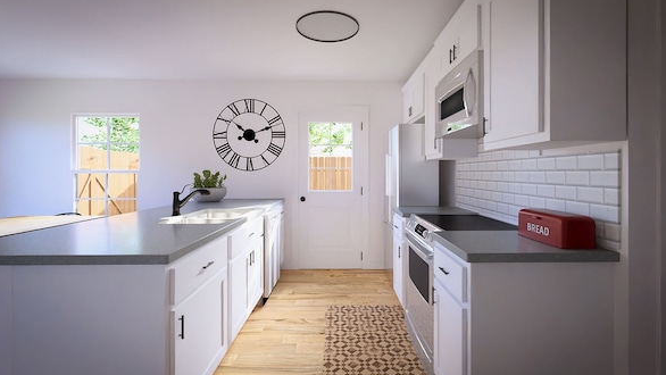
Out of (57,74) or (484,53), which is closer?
(484,53)

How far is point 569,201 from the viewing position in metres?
1.64

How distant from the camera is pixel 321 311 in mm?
2991

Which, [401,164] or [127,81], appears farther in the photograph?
[127,81]

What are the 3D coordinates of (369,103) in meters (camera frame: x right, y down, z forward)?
(0.46, -1.03, 4.26)

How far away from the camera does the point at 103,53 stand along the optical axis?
3.44 meters

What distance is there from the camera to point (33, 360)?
4.35ft

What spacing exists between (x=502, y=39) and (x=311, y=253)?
10.7ft

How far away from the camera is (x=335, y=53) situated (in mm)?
3347

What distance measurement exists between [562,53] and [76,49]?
3.94m

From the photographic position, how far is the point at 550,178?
1.79 metres

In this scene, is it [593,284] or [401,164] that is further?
[401,164]

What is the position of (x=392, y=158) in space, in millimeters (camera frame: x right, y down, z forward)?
(599, -289, 3431)

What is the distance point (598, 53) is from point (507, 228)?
1.00 m

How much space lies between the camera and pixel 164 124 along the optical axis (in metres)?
4.32

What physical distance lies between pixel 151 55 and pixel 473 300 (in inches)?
141

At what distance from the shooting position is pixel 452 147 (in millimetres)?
2357

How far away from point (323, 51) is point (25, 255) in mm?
2713

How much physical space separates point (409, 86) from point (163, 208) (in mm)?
2693

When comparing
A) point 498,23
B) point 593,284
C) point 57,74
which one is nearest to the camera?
point 593,284

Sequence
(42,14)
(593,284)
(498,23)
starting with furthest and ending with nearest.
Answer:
1. (42,14)
2. (498,23)
3. (593,284)

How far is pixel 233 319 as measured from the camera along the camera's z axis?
2.22 meters

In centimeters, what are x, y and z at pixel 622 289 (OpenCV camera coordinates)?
(113, 40, 131)
